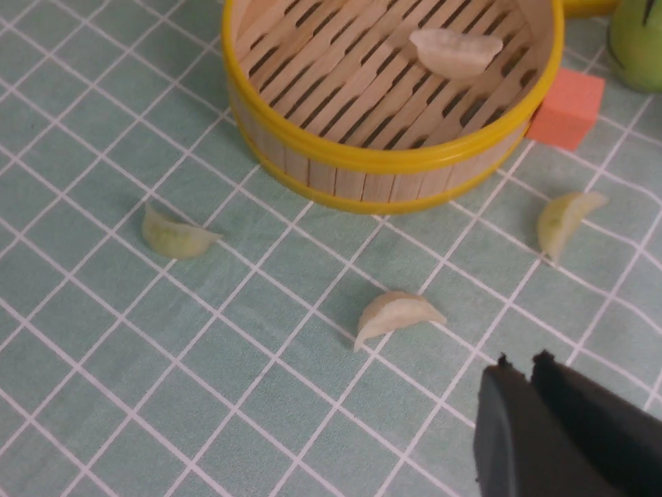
Jaw opening for the small cream pleated crescent dumpling at (454,54)?
Around 3.0 centimeters, I'd say.

How long is the small cream pleated crescent dumpling at (454,54), measured along its longest visible side?
Roughly 5.0 centimeters.

